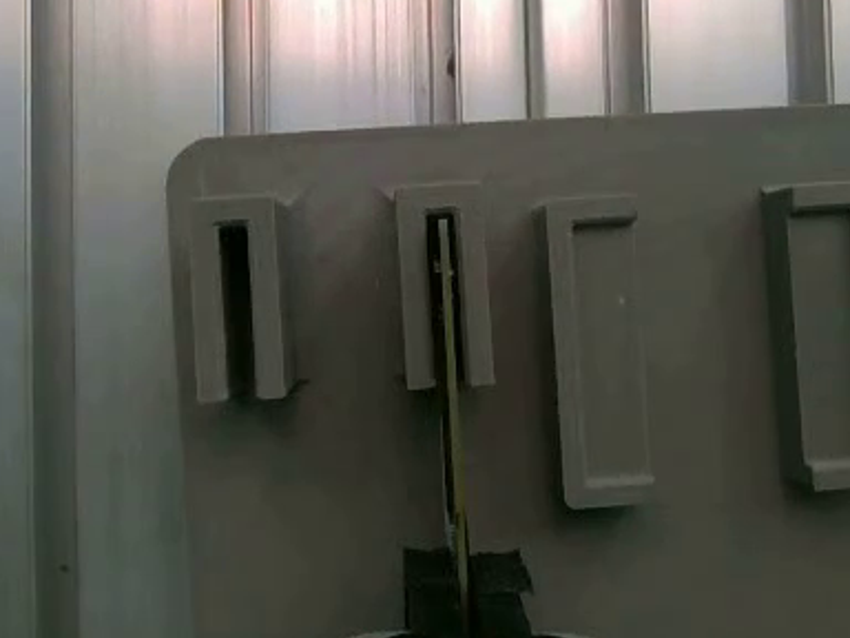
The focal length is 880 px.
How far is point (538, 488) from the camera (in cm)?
17.3
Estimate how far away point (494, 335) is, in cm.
17.3
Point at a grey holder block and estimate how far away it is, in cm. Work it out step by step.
Position in the image: (828, 291)
Edge pixels: (820, 185), (840, 487)
Apparent size = sqrt((840 - 820)^2 + (487 - 185)^2) = 303 px
Physical size ≈ 5.8 cm
Depth = focal length * physical size / apparent size = 880 * 5.8 / 303 = 16.8 cm
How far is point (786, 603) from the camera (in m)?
0.175
